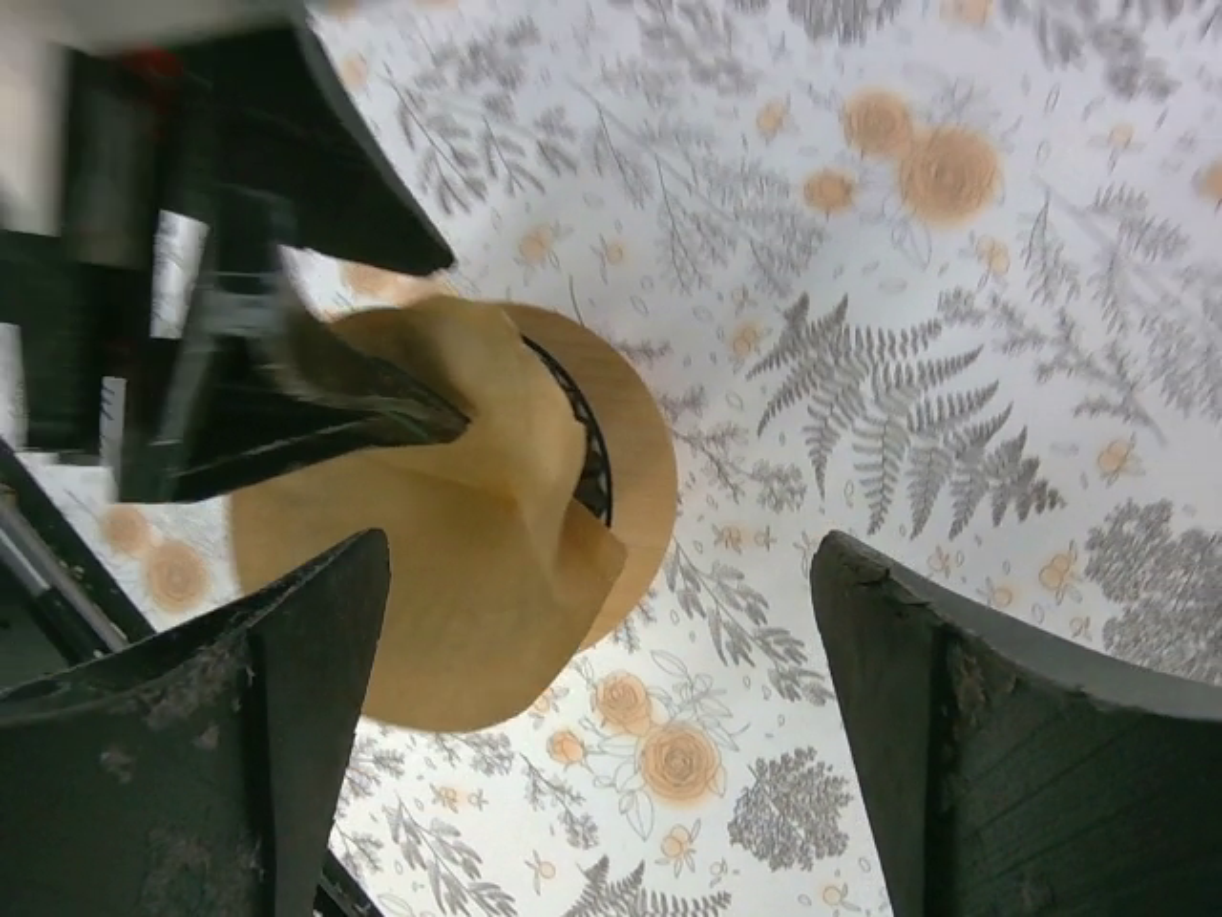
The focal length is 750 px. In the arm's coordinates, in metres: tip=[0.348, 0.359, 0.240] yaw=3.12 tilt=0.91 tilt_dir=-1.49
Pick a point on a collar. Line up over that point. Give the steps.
Collar: at (459, 593)
Where the gripper would land: (634, 523)
Offset right in the image ≈ -0.042 m
Offset up in the image ≈ -0.016 m
Image right, in the arm's axes = (cos(yaw), sin(yaw)) = (cos(3.12), sin(3.12)) = (-1.000, 0.022)
Image up, in the arm's axes = (-sin(yaw), cos(yaw)) = (-0.022, -1.000)
Move = offset right * image right + offset up * image up = -0.042 * (-1.000, 0.022) + (-0.016) * (-0.022, -1.000) = (0.042, 0.015) m
Target = tip + move = (0.348, 0.359) + (0.042, 0.015) = (0.390, 0.374) m
Length of the move = sqrt(0.042^2 + 0.015^2) = 0.045 m
Lined up to begin with (within 0.02 m)? 0.045 >= 0.02, so no
